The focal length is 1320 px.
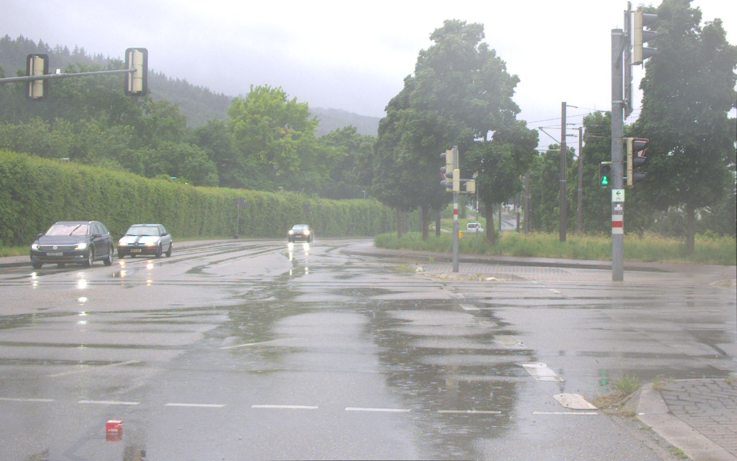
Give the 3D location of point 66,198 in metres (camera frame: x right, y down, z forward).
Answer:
(-13.13, -1.20, 57.56)

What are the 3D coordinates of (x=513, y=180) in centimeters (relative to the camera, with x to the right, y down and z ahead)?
(608, -184, 5422)

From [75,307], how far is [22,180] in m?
33.7

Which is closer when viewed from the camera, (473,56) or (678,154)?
(678,154)

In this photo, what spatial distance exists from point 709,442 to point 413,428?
6.68 feet

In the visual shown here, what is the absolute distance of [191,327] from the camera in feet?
56.6

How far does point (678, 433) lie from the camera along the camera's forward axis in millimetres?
9125

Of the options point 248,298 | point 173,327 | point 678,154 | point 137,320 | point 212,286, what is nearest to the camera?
point 173,327

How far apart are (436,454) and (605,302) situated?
15.0m

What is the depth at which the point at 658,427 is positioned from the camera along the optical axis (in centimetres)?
938

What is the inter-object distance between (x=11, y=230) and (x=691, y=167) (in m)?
26.3

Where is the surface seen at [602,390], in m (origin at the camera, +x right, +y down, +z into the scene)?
(2.04, 1.41, 11.35)

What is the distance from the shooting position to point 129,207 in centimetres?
7149

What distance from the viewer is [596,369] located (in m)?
13.0

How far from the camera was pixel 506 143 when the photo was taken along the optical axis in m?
52.5

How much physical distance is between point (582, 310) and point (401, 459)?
13127mm

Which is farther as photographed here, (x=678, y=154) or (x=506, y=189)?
(x=506, y=189)

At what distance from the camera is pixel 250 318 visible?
62.3ft

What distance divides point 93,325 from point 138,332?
1.27 m

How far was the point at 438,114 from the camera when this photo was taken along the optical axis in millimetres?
52794

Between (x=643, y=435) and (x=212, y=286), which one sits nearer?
(x=643, y=435)

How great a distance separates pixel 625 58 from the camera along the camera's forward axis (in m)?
31.6

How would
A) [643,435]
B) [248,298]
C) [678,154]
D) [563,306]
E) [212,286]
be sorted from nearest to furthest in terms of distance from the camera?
[643,435], [563,306], [248,298], [212,286], [678,154]
